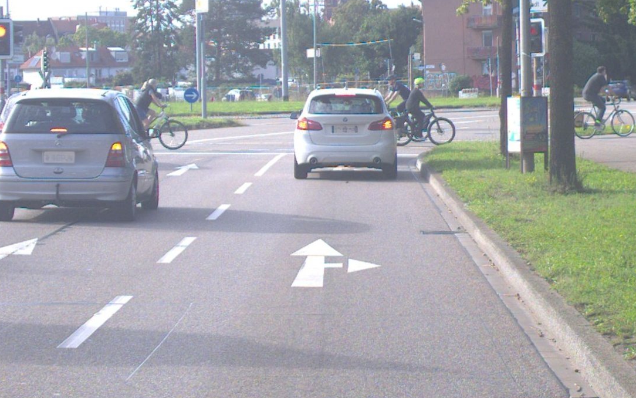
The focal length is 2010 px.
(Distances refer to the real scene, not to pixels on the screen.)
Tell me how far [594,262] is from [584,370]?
4.62 meters

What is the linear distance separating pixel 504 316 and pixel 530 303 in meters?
0.89

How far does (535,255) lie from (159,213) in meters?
8.68

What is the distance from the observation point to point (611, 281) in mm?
14569

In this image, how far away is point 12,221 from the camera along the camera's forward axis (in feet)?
76.7

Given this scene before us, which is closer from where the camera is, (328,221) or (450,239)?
(450,239)

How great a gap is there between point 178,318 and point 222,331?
2.79ft

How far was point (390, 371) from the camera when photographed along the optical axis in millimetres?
11392

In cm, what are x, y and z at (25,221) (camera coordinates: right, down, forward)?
(-339, 26, 2348)

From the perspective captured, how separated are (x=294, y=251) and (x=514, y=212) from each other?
4136 mm

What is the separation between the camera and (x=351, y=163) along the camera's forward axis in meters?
34.2

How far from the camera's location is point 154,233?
870 inches

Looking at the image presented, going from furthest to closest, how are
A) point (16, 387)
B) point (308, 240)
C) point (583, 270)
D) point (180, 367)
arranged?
point (308, 240), point (583, 270), point (180, 367), point (16, 387)

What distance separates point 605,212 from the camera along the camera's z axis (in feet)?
77.0

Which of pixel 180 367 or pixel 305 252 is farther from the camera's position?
pixel 305 252

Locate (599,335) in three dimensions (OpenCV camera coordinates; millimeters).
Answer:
(1645, 793, 11731)

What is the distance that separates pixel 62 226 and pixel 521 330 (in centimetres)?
1037

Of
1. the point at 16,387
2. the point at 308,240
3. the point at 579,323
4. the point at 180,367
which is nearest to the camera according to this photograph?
the point at 16,387

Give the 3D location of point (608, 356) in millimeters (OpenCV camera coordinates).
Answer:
(1583, 852, 10949)

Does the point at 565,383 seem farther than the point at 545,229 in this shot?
No

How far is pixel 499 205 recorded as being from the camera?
80.0ft

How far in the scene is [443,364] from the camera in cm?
1176

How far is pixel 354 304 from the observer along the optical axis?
14819mm
